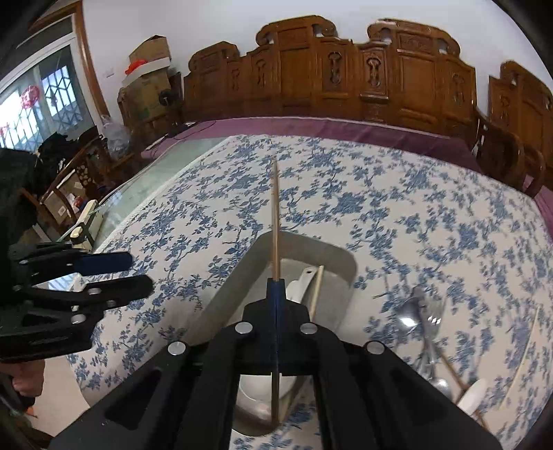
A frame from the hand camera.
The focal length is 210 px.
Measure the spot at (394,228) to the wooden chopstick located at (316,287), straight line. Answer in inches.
6.4 in
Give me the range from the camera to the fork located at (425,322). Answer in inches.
7.5 in
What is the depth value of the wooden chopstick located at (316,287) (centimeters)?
24.7 cm
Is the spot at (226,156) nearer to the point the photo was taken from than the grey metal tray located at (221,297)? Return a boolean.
False
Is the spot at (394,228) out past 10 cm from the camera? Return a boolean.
True
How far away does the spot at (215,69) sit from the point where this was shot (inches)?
47.8 in
